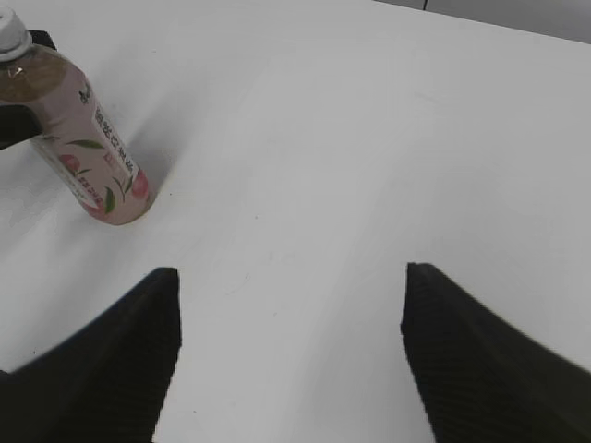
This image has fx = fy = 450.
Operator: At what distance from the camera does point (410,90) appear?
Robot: roughly 523mm
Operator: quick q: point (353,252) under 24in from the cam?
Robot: yes
